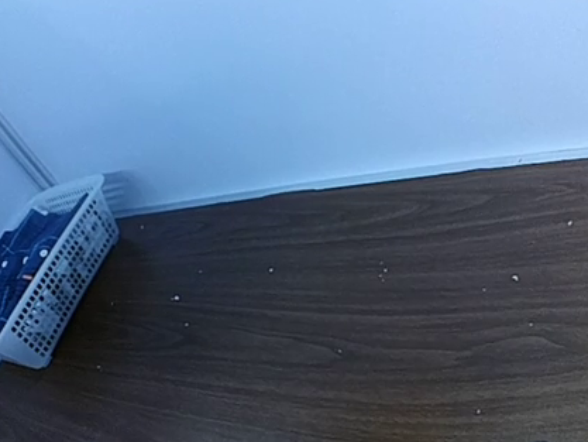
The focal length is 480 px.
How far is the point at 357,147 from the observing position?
1.993 ft

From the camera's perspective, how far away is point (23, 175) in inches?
33.51

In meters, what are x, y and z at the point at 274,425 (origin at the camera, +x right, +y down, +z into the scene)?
(-0.019, 0.190, 0.417)

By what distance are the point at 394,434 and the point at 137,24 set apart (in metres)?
0.551

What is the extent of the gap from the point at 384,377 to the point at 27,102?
28.38 inches

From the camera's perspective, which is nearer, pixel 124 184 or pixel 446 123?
pixel 446 123

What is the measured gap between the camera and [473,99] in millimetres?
505

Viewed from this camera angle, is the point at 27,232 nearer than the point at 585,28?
No

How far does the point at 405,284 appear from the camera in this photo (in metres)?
0.469

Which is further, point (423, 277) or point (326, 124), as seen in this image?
point (326, 124)

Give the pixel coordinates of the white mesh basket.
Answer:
(62,278)

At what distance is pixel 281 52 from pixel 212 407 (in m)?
0.401

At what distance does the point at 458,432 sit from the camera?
0.340 metres

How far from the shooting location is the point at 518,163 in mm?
516

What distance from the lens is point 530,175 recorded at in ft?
1.620

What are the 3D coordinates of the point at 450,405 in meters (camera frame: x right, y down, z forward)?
(0.128, 0.152, 0.360)

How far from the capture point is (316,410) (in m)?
0.412

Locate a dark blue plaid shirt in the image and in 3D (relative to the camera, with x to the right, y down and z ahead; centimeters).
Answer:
[3, 274], at (-49.8, 9.0, 71.3)

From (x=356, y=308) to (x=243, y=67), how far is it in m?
0.318
